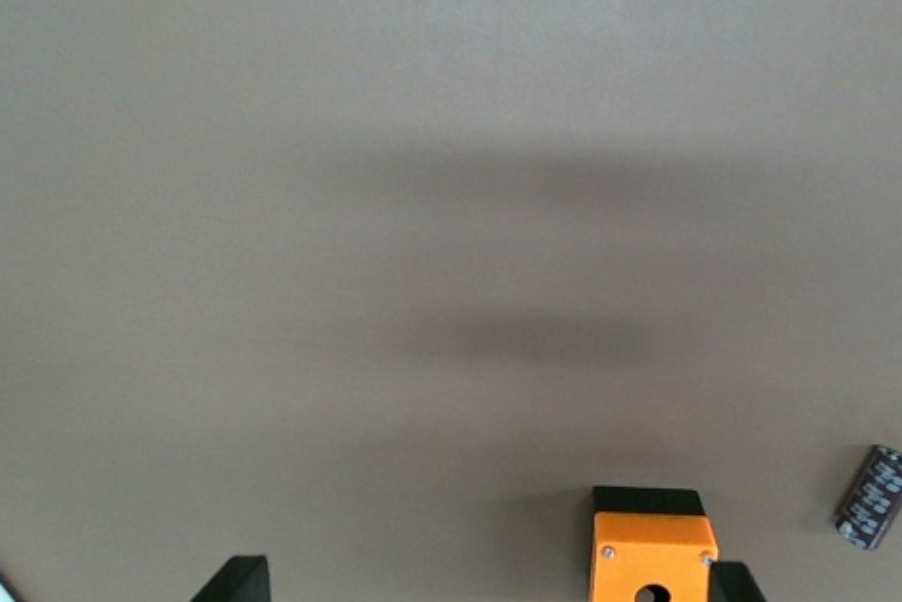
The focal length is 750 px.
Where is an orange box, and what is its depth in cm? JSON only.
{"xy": [651, 589], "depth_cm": 46.0}
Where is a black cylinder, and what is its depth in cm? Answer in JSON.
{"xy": [876, 499], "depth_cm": 46.7}
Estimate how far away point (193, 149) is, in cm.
42.9
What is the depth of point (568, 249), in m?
0.443
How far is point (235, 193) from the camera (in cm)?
43.7
